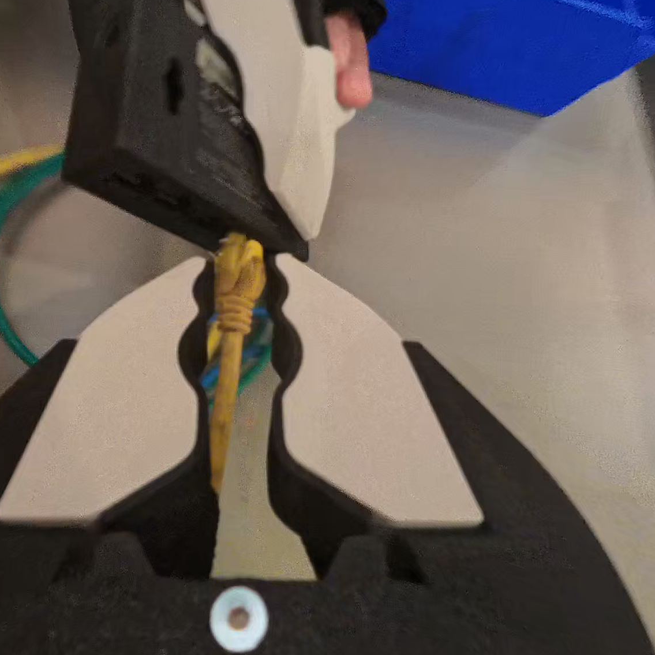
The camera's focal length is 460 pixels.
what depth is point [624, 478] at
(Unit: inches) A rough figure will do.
14 in.
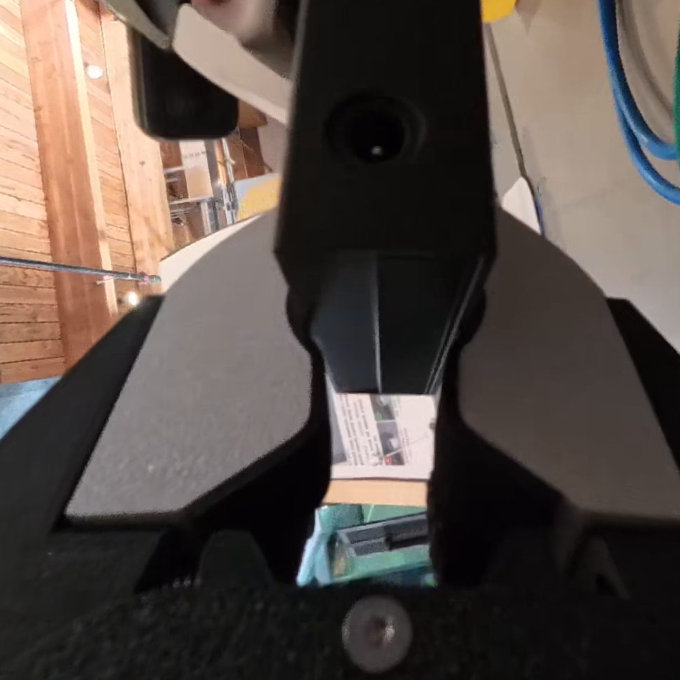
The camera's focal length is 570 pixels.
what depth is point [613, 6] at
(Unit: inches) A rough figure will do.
9 in.
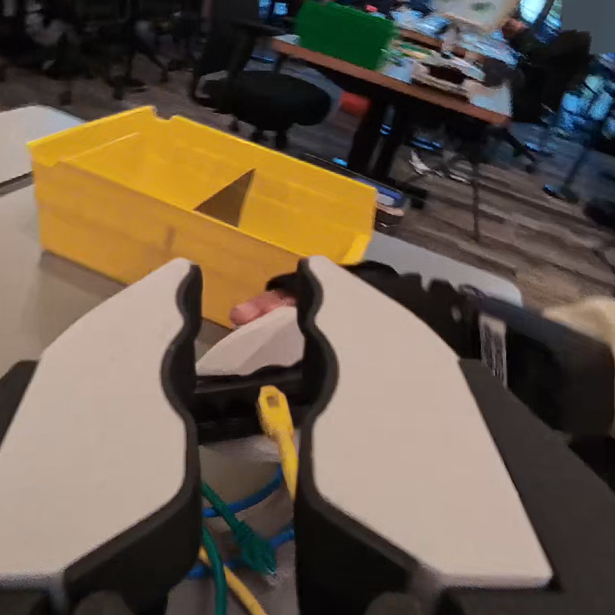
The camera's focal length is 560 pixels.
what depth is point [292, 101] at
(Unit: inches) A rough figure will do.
86 in.
